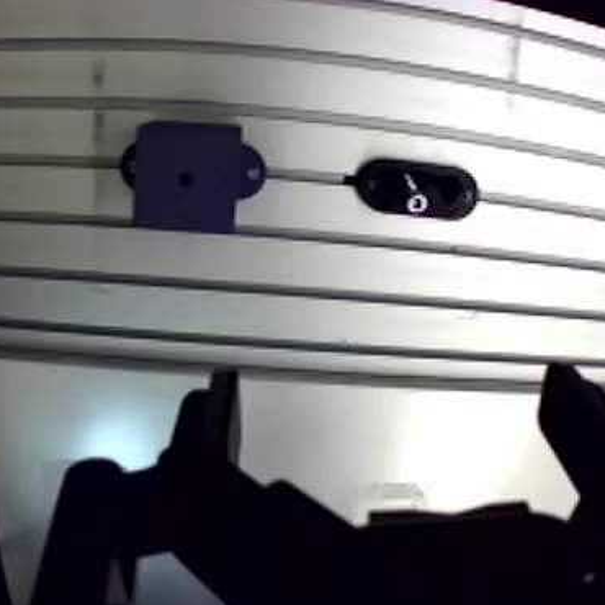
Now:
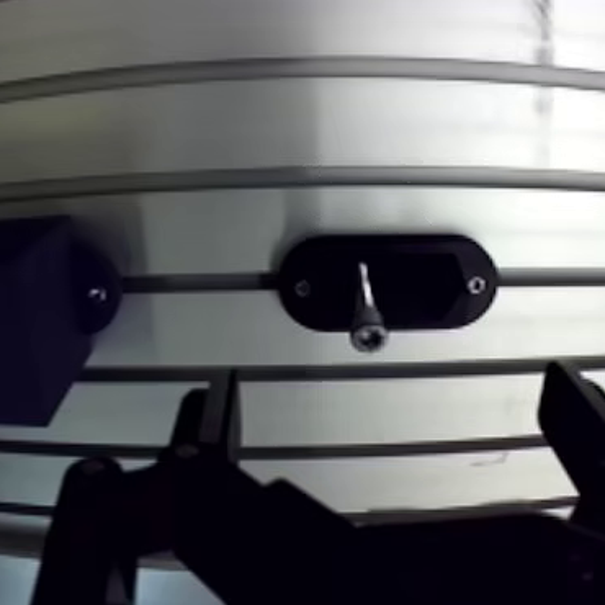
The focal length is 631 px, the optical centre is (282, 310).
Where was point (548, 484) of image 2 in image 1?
[502, 342]
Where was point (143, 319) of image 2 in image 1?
[272, 196]
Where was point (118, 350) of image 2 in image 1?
[251, 214]
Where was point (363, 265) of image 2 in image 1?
[408, 175]
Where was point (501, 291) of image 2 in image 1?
[479, 203]
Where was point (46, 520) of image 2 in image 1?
[164, 343]
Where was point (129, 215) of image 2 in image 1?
[275, 132]
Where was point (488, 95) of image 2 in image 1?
[480, 93]
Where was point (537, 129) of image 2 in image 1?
[506, 115]
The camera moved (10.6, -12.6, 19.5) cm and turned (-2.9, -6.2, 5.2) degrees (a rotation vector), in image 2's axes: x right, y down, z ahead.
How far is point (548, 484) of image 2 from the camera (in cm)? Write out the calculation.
Match in image 1: (502, 342)
Lens distortion: too large to triangulate
Estimated depth: about 34.6 cm
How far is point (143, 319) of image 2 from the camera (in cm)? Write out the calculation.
Match in image 1: (272, 196)
Lens distortion: small
Corrected for the turn = (272, 196) rotated by (2.9, 6.2, -5.2) degrees = (329, 161)
Parallax in x = 329 - 143 = 186 px
Pixels from centre = 329 - 282 = 47 px
Depth = (focal length * move right - pixels from centre * move ahead) / parallax = (631 * 10.6 - 47 * 19.5) / 186 = (6688.6 - 916.5) / 186 = 5772.1 / 186 = 31.0 cm
